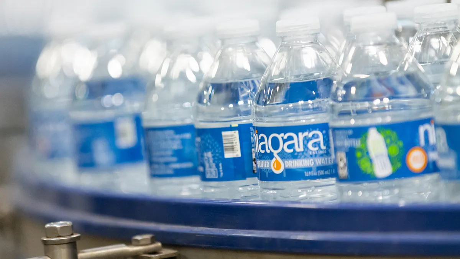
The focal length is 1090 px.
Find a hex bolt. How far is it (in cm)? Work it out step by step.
Location: (59, 229)
Opposite edges: (44, 230), (73, 228)
Apparent size = √((73 − 44)² + (230 − 228)²) = 29 px
True size ≈ 1.8 cm
Distance from the camera = focal length × true size ÷ apparent size = 1090 × 1.8 ÷ 29 = 67.7 cm
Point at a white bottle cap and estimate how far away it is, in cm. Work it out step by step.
Location: (373, 22)
Opposite edges: (350, 25), (396, 20)
Apparent size = √((396 − 350)² + (25 − 20)²) = 46 px
True size ≈ 2.8 cm
Distance from the camera = focal length × true size ÷ apparent size = 1090 × 2.8 ÷ 46 = 66.3 cm
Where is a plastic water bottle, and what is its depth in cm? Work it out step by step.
Location: (383, 119)
Opposite edges: (372, 14), (391, 202)
Apparent size = √((391 − 372)² + (202 − 14)²) = 189 px
True size ≈ 11.3 cm
Distance from the camera = focal length × true size ÷ apparent size = 1090 × 11.3 ÷ 189 = 65.2 cm
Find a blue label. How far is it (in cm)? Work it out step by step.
Location: (385, 150)
Opposite edges: (335, 156), (435, 146)
Apparent size = √((435 − 335)² + (156 − 146)²) = 100 px
True size ≈ 5.7 cm
Distance from the camera = focal length × true size ÷ apparent size = 1090 × 5.7 ÷ 100 = 62.1 cm
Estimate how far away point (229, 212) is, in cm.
66.7
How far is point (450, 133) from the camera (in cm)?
63.2
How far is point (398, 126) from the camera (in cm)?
62.0
